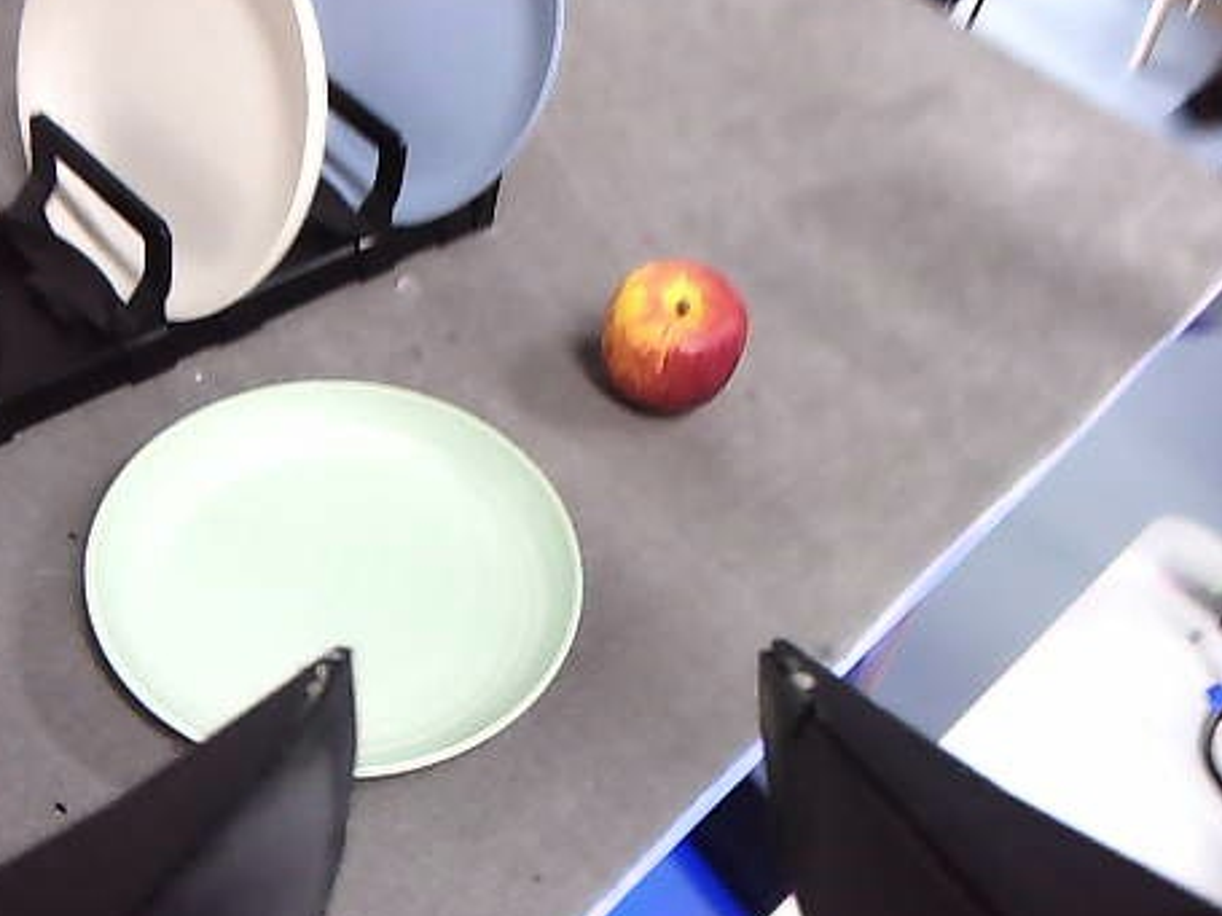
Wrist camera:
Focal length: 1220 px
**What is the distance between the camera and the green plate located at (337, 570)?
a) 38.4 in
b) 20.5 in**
b) 20.5 in

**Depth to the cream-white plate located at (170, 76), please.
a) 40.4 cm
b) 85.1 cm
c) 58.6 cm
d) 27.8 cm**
c) 58.6 cm

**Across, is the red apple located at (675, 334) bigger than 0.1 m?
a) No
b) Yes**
a) No

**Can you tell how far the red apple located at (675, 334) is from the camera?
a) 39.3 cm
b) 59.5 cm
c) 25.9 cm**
b) 59.5 cm

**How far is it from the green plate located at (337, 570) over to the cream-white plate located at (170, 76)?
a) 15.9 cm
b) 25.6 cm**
b) 25.6 cm

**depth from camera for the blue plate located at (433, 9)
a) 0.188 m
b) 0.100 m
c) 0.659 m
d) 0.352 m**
c) 0.659 m

